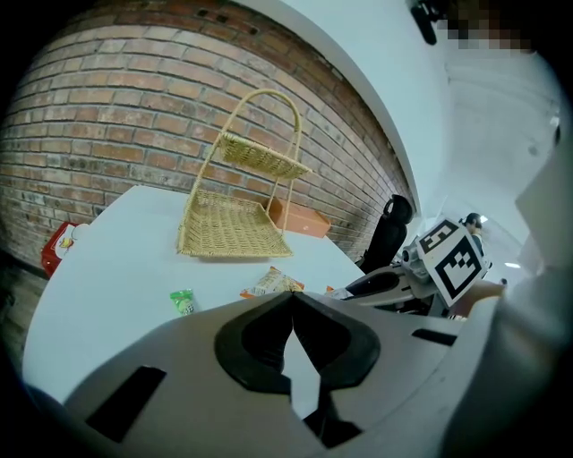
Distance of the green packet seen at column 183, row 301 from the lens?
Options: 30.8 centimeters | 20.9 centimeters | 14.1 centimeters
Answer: 14.1 centimeters
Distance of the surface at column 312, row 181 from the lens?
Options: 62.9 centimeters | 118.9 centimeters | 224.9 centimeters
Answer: 62.9 centimeters
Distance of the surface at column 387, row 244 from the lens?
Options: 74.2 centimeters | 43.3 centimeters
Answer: 74.2 centimeters
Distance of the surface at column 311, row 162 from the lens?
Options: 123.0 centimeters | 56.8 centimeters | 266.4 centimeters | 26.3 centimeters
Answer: 56.8 centimeters
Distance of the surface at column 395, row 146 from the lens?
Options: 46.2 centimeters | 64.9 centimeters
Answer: 64.9 centimeters
